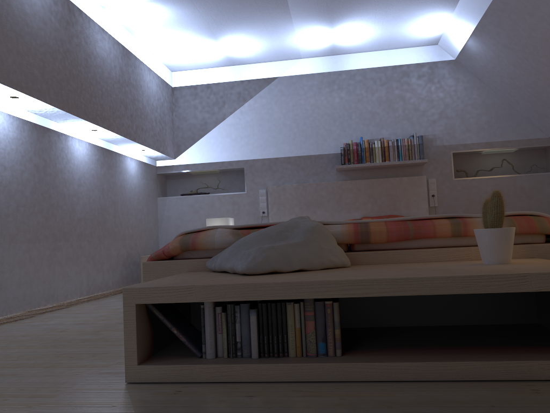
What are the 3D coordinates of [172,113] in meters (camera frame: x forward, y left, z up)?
(5.43, 1.16, 1.05)

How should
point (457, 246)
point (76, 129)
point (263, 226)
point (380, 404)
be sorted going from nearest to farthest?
1. point (380, 404)
2. point (457, 246)
3. point (263, 226)
4. point (76, 129)

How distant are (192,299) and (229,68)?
4.29m

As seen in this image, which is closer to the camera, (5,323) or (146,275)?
(146,275)

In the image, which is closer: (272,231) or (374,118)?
(272,231)

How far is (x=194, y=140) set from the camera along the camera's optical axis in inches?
212

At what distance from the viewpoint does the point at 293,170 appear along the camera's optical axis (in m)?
5.21

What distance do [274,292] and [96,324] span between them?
1632mm

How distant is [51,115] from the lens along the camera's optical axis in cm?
337

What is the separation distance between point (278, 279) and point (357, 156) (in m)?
3.55

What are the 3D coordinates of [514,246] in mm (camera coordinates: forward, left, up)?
(1992, -997, -166)

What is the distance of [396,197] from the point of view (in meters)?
4.93

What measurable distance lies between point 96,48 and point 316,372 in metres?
3.28

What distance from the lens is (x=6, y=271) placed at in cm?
295

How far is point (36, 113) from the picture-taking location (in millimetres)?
3297

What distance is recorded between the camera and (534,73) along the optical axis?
4.12m

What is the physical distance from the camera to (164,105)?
519cm

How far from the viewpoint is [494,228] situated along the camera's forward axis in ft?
5.79

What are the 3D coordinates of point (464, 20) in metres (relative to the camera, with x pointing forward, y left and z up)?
(4.28, -1.70, 1.66)

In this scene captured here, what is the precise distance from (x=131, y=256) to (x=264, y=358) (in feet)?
11.2

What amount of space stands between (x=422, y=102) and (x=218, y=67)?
2.27 metres

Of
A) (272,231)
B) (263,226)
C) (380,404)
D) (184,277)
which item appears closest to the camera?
(380,404)

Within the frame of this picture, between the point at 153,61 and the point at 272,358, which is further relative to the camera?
the point at 153,61
